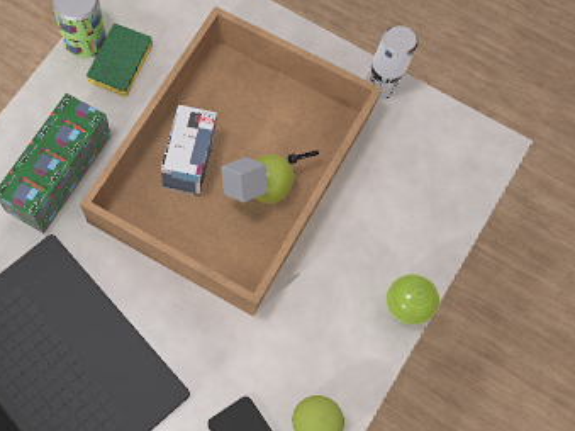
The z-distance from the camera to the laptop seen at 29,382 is 1.001 metres.
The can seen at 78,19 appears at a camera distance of 1.120 metres.
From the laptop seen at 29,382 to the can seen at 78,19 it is 0.563 metres.
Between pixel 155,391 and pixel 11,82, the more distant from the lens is pixel 11,82.
